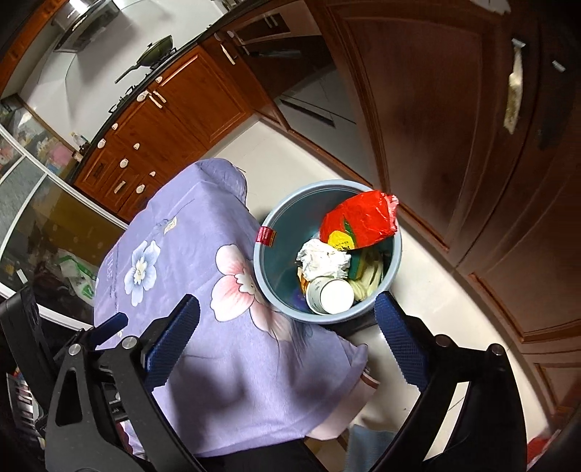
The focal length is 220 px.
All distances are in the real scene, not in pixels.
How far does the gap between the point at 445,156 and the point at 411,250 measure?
1.434ft

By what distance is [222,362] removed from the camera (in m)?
0.248

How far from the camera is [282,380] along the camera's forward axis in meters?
0.210

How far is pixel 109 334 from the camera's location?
17.3 centimetres

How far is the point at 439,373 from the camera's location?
49 millimetres

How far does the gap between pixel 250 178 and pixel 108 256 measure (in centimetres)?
83.7

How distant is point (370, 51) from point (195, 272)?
0.462 m

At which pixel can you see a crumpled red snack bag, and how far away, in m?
(363,221), 0.322 m

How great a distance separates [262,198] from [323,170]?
327 millimetres

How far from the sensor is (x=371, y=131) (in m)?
0.455

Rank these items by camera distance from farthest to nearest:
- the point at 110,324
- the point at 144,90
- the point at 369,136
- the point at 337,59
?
the point at 144,90, the point at 369,136, the point at 337,59, the point at 110,324

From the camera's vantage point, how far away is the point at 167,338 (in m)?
0.074

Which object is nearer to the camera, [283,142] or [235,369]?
[235,369]

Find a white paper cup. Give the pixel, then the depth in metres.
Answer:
(331, 295), 0.309 metres

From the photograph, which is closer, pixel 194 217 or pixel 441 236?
pixel 194 217

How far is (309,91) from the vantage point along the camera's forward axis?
551 millimetres

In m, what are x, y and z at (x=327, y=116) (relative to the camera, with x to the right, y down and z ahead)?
(0.119, -0.349, 0.591)

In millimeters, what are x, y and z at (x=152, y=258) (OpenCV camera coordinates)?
(-298, 54, 427)

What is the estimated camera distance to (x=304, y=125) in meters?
0.843
